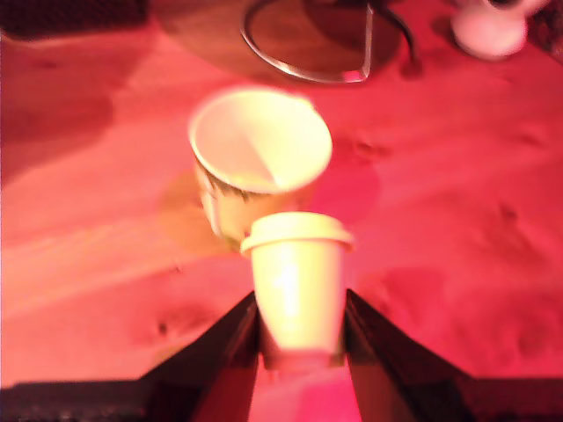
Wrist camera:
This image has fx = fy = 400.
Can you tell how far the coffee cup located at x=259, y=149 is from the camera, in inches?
Approximately 11.1in

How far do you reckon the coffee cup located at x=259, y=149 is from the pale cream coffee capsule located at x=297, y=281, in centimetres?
Approximately 18.3cm

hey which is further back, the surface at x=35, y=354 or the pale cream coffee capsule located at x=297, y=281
The surface at x=35, y=354

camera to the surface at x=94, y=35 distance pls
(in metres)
Approximately 0.397m

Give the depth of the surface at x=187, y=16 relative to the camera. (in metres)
Approximately 0.438m

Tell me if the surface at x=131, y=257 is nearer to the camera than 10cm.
No

